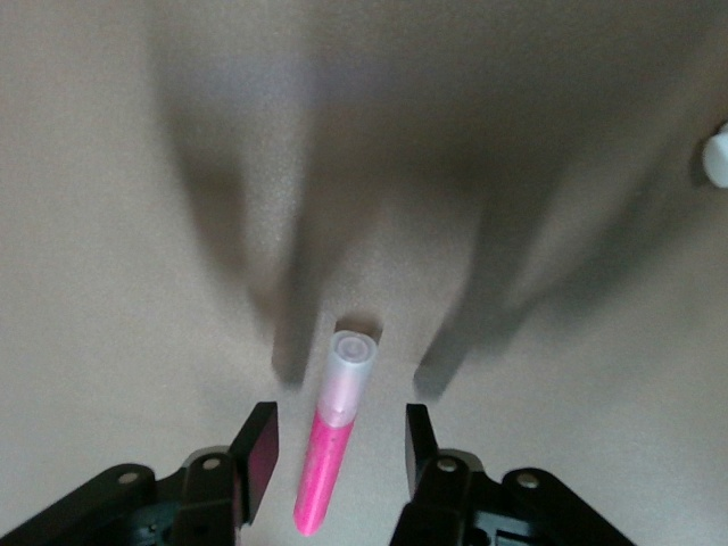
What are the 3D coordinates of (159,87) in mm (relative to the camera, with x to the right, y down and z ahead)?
(-48, -44, 102)

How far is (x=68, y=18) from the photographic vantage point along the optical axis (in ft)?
0.309

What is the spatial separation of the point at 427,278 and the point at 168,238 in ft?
0.251

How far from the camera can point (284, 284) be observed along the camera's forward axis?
136mm

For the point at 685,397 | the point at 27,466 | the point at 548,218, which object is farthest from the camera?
the point at 27,466

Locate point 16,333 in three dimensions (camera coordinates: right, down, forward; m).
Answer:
(-0.130, 0.021, 0.162)

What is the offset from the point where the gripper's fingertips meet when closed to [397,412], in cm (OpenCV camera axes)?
(2.2, -1.0, 0.6)

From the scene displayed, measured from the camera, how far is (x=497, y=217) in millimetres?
115

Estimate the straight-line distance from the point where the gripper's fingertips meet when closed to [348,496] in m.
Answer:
0.070

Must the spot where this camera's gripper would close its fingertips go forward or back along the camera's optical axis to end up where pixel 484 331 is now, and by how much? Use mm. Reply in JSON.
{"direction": "back", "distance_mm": 24}

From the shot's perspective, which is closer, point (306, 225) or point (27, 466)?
point (306, 225)

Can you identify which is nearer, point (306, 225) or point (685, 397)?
point (306, 225)

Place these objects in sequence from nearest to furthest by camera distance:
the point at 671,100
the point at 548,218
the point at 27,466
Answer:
the point at 671,100 → the point at 548,218 → the point at 27,466

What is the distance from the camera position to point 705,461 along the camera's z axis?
172 mm

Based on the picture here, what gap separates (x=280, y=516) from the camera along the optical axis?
238 mm

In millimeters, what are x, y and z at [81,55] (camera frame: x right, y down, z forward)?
(-65, -50, 99)

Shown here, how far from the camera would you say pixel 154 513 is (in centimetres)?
10.4

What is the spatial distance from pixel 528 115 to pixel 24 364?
20.1 centimetres

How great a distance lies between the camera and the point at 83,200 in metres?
0.123

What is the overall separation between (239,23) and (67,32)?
0.039 meters

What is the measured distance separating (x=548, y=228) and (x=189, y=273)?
0.106m

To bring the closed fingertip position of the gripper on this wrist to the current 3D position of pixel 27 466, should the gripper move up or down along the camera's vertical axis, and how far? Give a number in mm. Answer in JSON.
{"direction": "down", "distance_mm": 36}

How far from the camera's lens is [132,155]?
11.3cm

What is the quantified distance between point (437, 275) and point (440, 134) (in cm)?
4.2

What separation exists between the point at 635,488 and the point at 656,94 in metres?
0.171

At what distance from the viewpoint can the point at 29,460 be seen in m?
0.222

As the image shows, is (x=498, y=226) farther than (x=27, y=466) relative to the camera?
No
